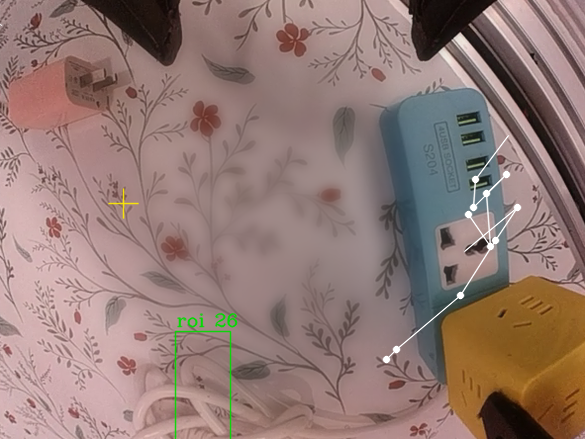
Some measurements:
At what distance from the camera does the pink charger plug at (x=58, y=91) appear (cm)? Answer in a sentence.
The camera sees the pink charger plug at (x=58, y=91) at a depth of 12.7 cm.
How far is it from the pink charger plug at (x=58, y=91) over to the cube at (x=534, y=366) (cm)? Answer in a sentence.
The pink charger plug at (x=58, y=91) and the cube at (x=534, y=366) sit about 22.3 cm from each other.
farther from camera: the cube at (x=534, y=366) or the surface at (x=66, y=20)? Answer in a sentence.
As for the cube at (x=534, y=366) and the surface at (x=66, y=20), the farther away is the surface at (x=66, y=20).
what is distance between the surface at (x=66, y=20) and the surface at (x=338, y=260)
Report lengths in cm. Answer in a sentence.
distance from the surface at (x=66, y=20) to the surface at (x=338, y=260) is roughly 22.9 cm
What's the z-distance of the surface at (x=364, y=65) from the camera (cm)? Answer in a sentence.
The surface at (x=364, y=65) has a depth from the camera of 16.4 cm.
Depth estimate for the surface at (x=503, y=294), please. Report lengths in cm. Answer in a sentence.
Along the camera's viewing axis, the surface at (x=503, y=294) is 12.9 cm out.
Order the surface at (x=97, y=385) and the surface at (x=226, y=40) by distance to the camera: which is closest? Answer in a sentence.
In the comparison between the surface at (x=97, y=385) and the surface at (x=226, y=40), the closer to the camera is the surface at (x=226, y=40).
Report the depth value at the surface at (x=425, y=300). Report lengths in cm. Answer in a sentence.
Relative to the camera, the surface at (x=425, y=300) sits at a depth of 16.1 cm.
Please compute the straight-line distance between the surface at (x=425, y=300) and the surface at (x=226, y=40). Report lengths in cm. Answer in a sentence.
The actual distance between the surface at (x=425, y=300) and the surface at (x=226, y=40) is close to 17.3 cm.
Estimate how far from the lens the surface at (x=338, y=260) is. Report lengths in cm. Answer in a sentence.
The range from the camera to the surface at (x=338, y=260) is 18.3 cm.
